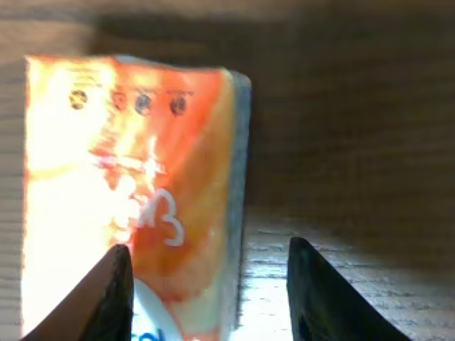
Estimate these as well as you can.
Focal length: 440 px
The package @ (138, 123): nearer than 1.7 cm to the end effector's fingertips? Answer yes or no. no
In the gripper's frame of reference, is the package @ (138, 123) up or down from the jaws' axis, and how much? up 3.1 cm
